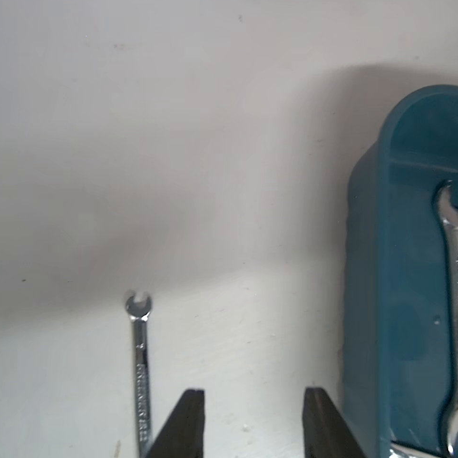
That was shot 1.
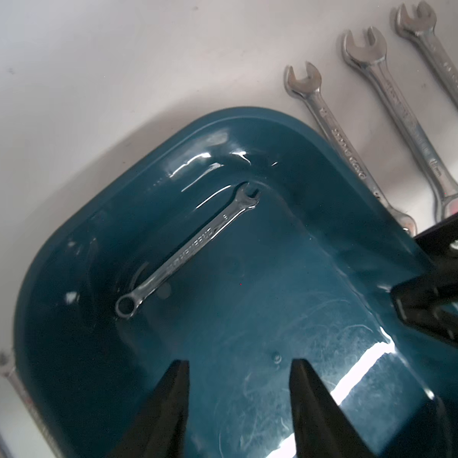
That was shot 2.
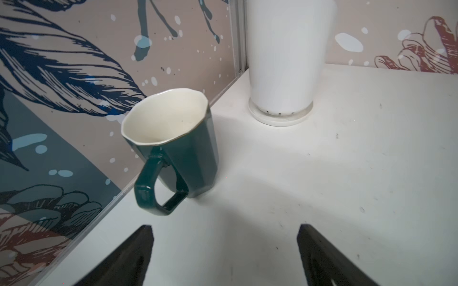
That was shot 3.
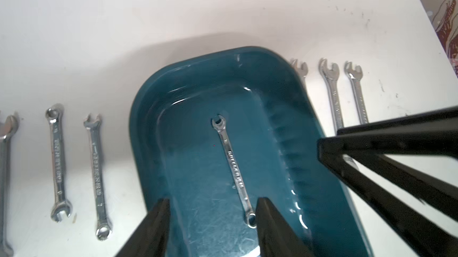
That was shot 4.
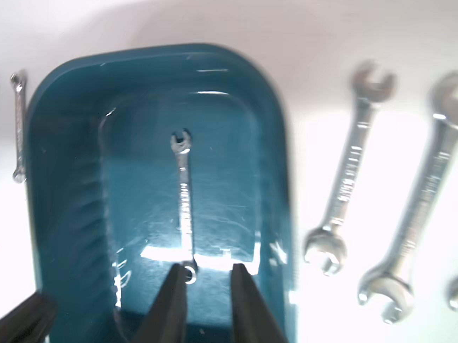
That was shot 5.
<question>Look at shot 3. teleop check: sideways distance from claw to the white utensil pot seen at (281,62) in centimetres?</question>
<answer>right 7.5</answer>
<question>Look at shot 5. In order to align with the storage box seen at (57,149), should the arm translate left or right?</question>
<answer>left</answer>
